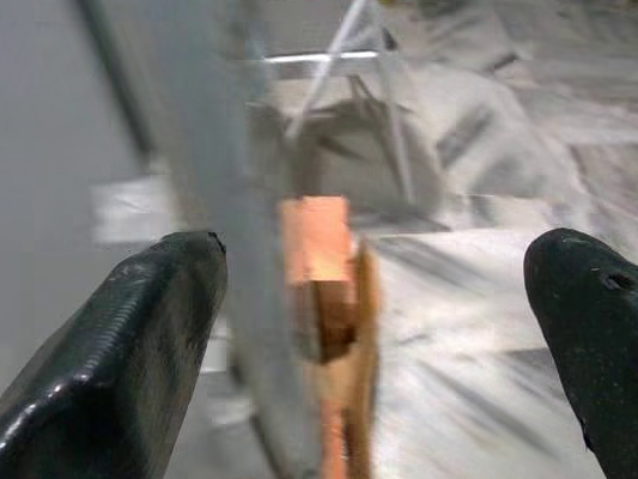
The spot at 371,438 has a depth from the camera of 779 mm.
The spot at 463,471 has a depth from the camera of 742 mm.
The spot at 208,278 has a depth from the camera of 97 mm.
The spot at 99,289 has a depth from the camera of 73 mm.
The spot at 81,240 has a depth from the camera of 215 mm.
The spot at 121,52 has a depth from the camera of 158 mm.
